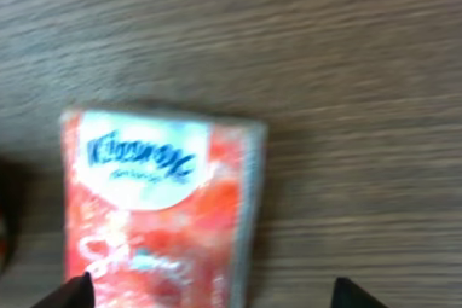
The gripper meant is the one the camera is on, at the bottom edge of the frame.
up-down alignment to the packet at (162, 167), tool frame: Up 1.0 inches.
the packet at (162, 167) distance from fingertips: 1.4 inches.
